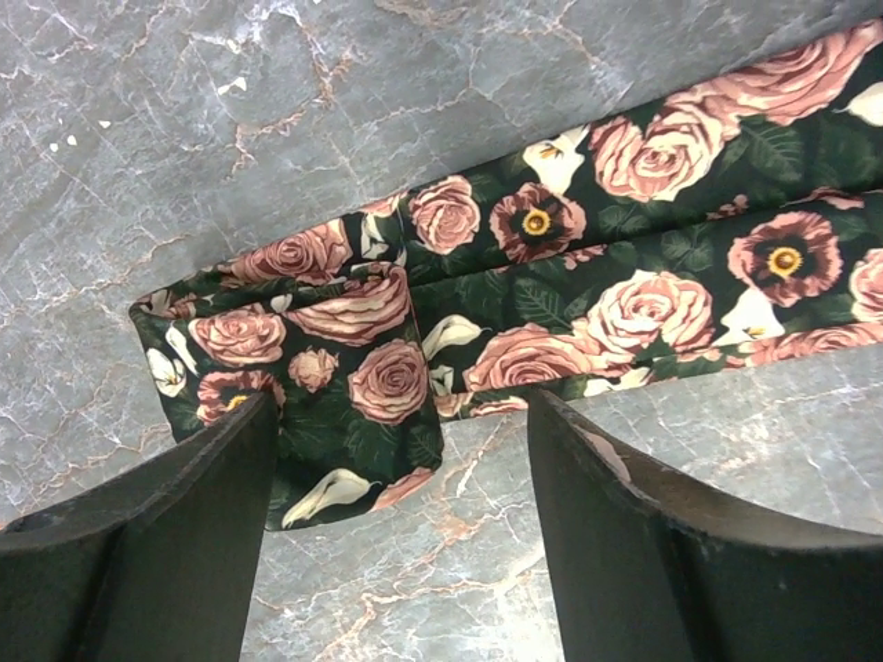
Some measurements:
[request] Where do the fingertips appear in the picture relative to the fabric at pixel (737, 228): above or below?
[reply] The fingertips appear below the fabric at pixel (737, 228) in the picture.
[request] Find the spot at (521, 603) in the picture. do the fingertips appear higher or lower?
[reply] In the picture, the fingertips appear higher than the spot at (521, 603).
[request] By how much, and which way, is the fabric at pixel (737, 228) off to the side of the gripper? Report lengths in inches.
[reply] Approximately 3.2 in right.
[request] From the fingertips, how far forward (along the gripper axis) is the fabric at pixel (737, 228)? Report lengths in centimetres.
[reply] About 2.8 cm.
